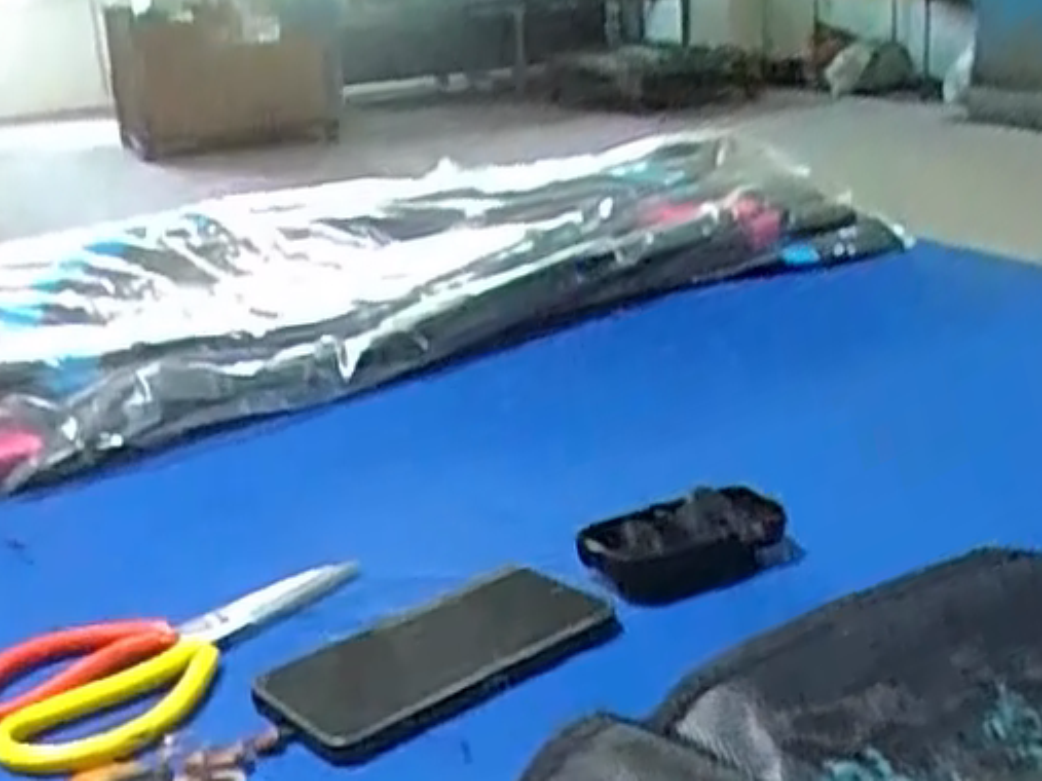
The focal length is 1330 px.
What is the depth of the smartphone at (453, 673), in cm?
61.2
